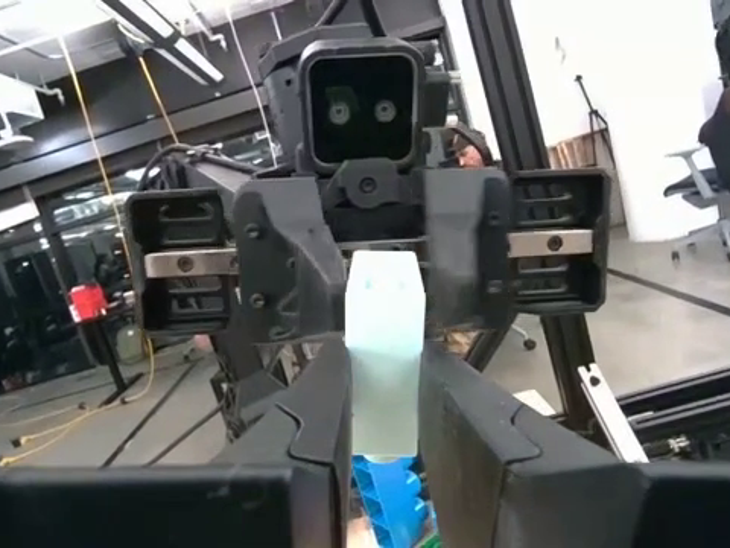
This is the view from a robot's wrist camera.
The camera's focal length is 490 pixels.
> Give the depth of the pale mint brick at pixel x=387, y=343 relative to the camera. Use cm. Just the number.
10
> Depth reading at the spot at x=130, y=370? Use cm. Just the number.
450
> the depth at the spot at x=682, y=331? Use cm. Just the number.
256
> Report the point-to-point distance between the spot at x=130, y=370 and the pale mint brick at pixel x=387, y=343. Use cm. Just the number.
501
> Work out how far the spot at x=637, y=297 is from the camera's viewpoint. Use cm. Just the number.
316
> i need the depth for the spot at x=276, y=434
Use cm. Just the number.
6
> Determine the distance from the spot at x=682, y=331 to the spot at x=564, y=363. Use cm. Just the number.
246
